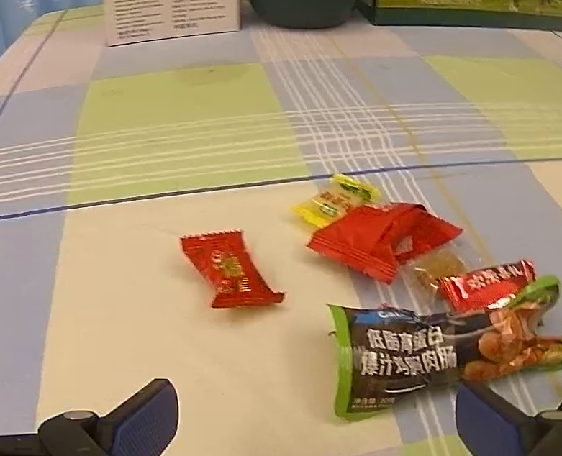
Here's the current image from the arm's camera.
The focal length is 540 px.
Assess if the spot at [495, 316] is at a larger distance from the camera than the spot at [399, 157]. Write 1 for yes and 0 for no.
Answer: 0
How far is the spot at [257, 326] from me, looking through this camera?
Answer: around 9 inches
Give me the range from the camera to the spot at [383, 107].
Answer: around 15 inches
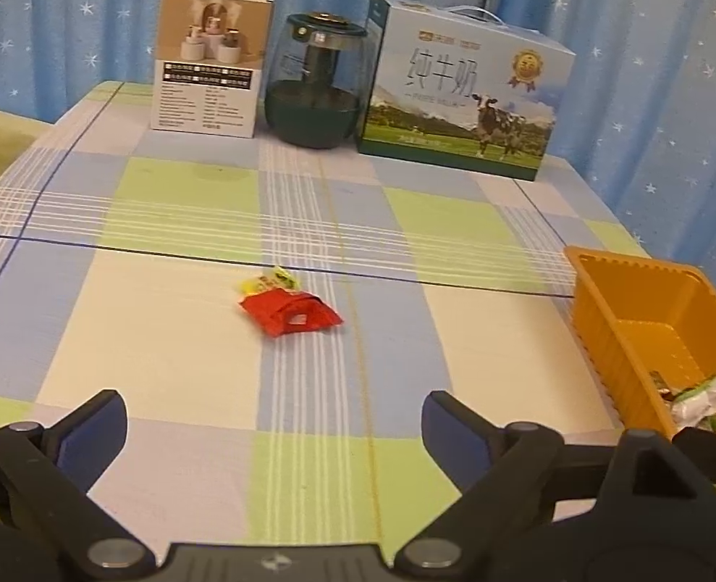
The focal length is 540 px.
Assess if the spot at [199, 171] is at a larger distance from the camera than the spot at [473, 406]. Write 1 for yes and 0 for no.
Answer: 1
How far is the spot at [682, 130] from me, looking through this camera?
Answer: around 34 inches
Give me the range from the camera to the spot at [178, 480].
Answer: around 12 inches
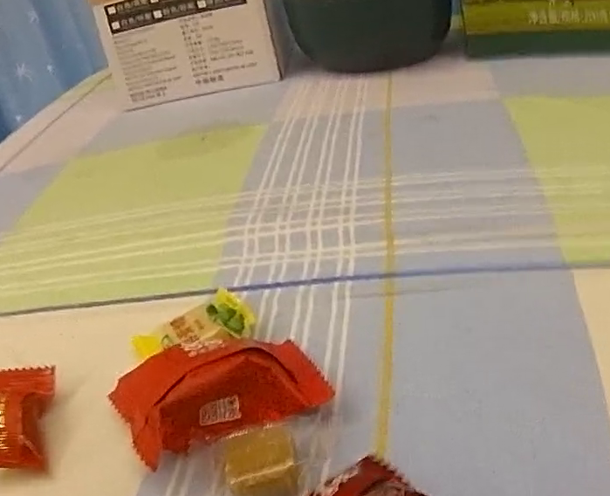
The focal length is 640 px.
Assess if the spot at [346, 323] is at a larger distance from the camera than the spot at [16, 64]. Write 1 for yes and 0 for no.
Answer: 0
How far is the spot at [115, 489] from me, looking through this camera?
Answer: around 8 inches
Give me the range from the camera to the spot at [433, 365].
Answer: around 8 inches
